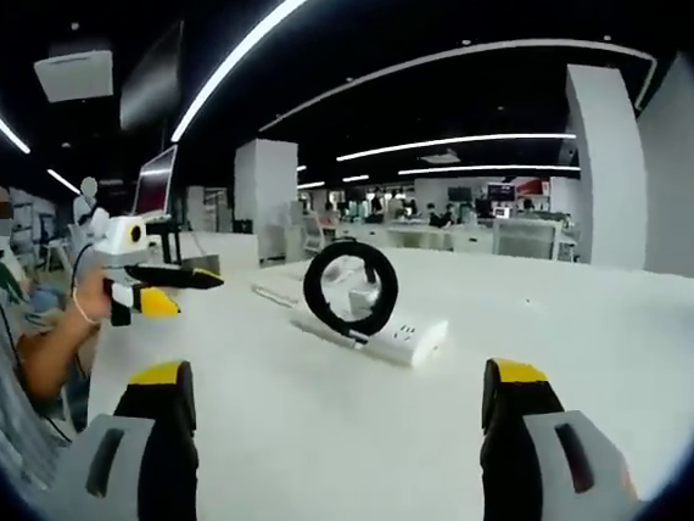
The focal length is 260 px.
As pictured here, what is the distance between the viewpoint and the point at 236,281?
64.7 cm

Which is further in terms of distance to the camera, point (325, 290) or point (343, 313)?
point (325, 290)

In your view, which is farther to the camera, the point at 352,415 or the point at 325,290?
the point at 325,290

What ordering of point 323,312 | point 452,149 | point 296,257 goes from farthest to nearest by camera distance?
point 452,149 → point 296,257 → point 323,312

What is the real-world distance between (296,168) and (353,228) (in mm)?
2506

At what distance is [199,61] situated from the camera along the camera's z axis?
1927 millimetres

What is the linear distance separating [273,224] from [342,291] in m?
4.33

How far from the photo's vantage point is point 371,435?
6.45 inches

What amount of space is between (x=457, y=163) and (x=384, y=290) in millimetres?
5540

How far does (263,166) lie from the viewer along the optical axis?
14.454 ft

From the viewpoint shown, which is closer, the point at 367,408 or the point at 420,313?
the point at 367,408

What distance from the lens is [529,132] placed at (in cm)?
315.7

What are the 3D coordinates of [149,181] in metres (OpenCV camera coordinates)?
(-0.772, -0.303, 0.751)

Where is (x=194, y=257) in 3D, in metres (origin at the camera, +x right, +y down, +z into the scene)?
(-1.233, -0.018, 1.819)

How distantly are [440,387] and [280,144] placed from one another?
5.18 m

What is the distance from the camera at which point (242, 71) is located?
95.01 inches

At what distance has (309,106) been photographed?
3.60 metres

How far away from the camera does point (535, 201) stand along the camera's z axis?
4.14m

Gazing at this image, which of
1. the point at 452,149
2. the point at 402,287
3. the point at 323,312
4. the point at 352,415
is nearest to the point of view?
the point at 352,415

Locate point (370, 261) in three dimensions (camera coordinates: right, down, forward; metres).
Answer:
(0.025, 0.001, 0.267)

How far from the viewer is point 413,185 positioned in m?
5.11

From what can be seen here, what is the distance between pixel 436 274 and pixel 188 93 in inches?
152.87

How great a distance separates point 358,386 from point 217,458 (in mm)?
150
